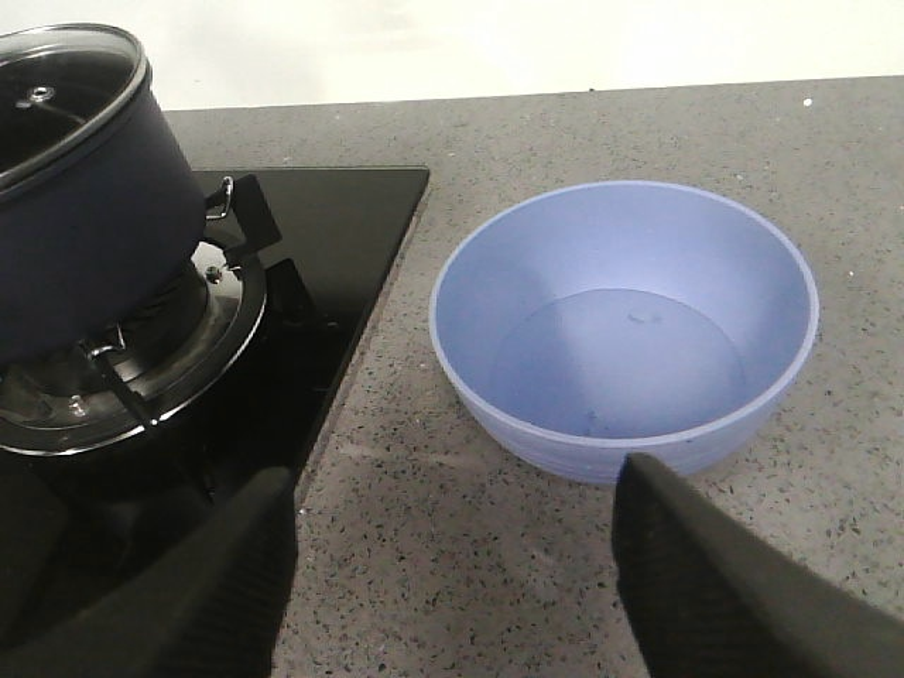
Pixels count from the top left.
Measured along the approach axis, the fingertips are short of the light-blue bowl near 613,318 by 0.222 m.
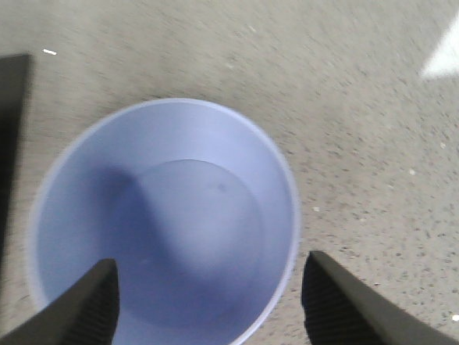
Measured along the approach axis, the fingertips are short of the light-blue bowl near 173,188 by 0.158 m.
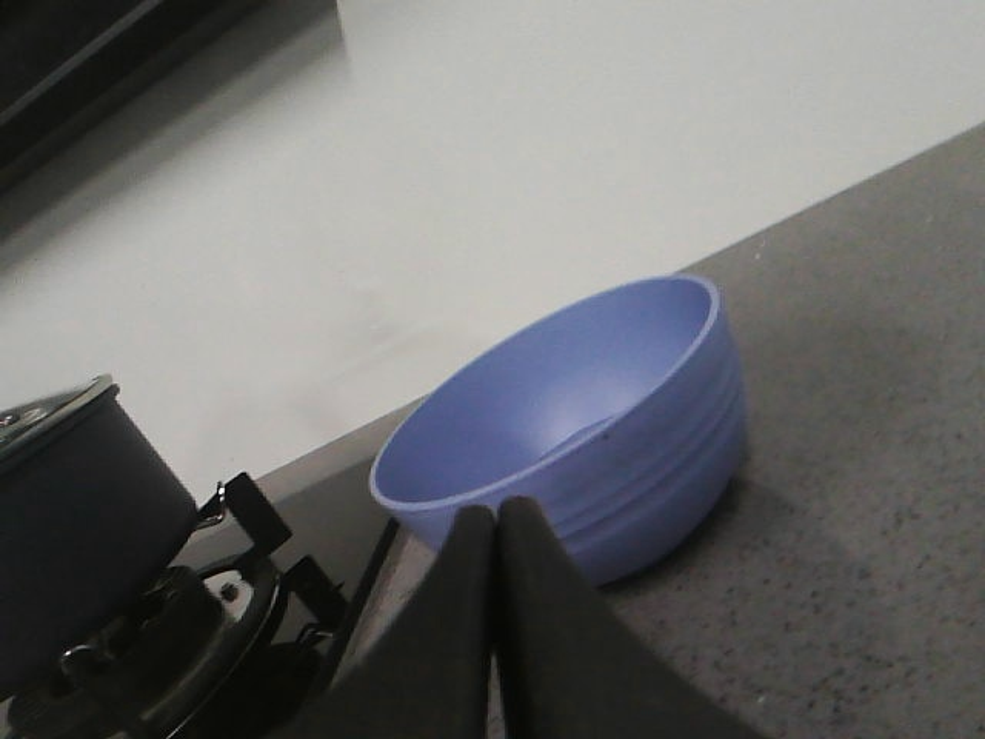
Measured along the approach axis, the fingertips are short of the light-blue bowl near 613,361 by 0.222 m.
